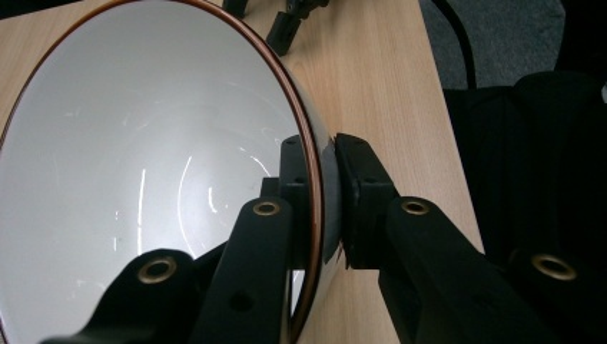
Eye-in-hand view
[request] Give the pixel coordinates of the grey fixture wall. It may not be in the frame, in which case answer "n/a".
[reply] n/a
